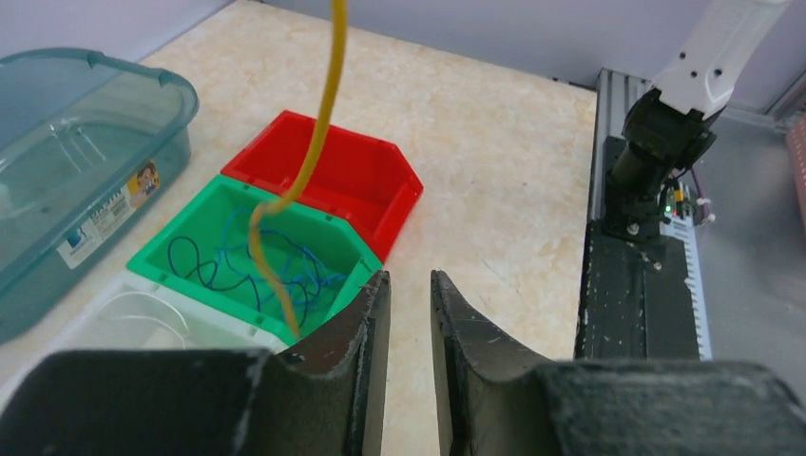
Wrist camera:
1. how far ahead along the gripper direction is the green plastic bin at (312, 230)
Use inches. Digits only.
6.6
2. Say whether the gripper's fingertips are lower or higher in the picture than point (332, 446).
higher
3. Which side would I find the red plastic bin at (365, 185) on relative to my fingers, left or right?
left
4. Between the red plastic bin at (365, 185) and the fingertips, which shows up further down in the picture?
the fingertips
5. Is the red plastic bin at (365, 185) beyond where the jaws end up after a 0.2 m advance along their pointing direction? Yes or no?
yes
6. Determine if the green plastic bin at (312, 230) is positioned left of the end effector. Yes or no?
yes
